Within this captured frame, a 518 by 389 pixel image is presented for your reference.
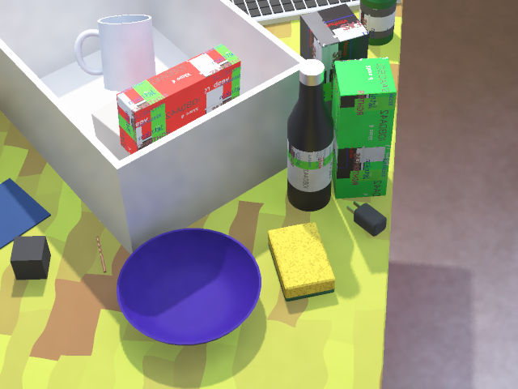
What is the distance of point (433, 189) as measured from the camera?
2.30 metres

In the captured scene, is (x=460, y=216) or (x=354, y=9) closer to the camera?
(x=354, y=9)

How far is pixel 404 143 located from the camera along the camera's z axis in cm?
240.3

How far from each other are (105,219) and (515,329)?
1.05 m

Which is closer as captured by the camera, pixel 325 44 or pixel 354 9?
pixel 325 44

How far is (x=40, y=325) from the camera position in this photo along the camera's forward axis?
1.23 metres

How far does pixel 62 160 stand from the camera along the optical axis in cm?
135.1

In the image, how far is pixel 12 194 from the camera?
4.523 ft

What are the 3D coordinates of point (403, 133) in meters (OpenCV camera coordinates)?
(0.355, -0.150, 2.425)

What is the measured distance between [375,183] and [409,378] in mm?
739

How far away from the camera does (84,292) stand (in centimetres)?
126.4

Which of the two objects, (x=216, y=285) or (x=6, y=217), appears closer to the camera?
(x=216, y=285)

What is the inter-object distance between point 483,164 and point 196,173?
4.055 feet

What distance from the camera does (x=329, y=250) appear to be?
4.268 feet

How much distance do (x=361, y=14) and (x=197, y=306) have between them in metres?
0.58

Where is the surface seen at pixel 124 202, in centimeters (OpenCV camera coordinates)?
(-16.6, 0.9, 121.9)

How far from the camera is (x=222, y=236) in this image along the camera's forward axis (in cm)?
126.8
